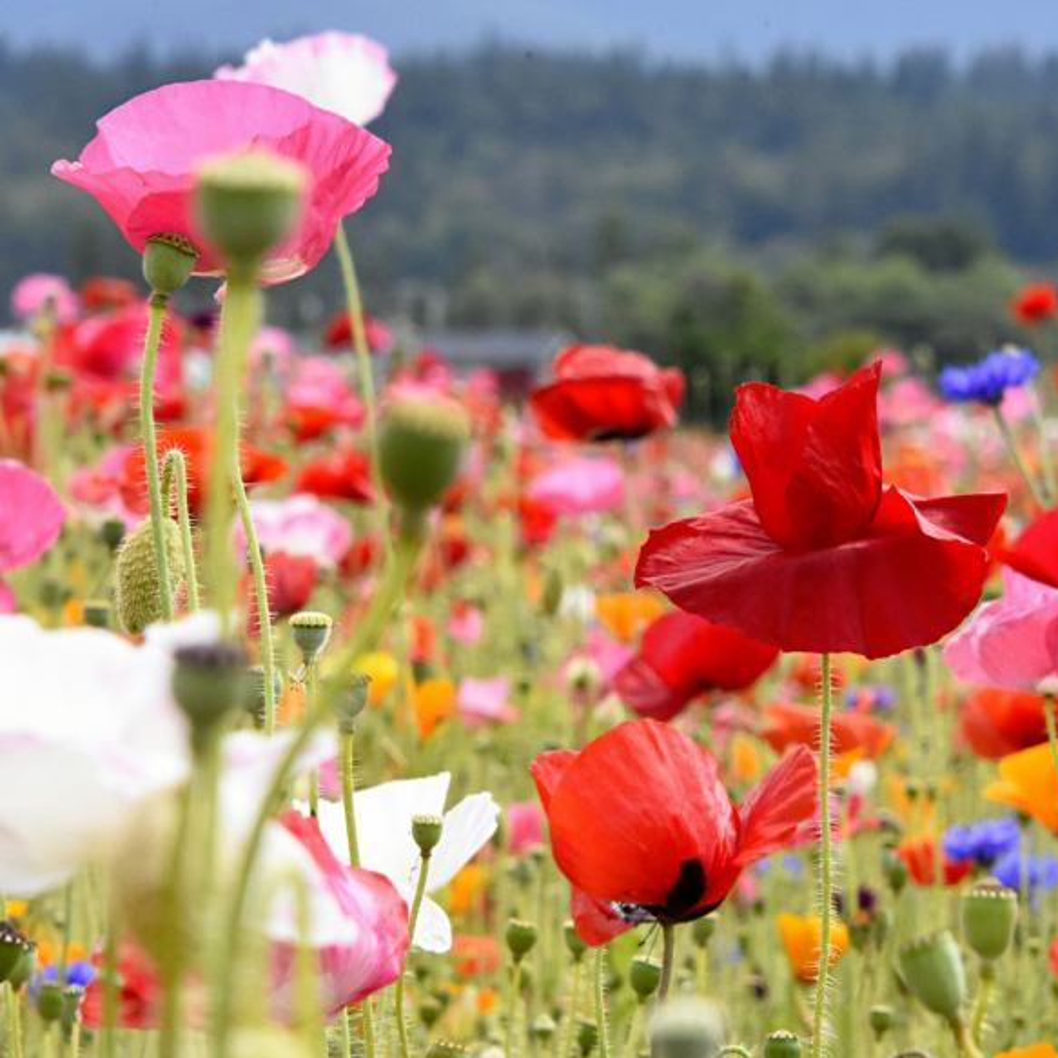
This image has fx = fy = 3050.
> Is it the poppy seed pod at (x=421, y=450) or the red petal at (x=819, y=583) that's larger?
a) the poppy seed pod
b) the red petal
b
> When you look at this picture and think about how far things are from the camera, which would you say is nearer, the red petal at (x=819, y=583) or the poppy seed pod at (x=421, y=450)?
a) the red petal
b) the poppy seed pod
b
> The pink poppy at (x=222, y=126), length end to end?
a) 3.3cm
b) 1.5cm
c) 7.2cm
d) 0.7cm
c
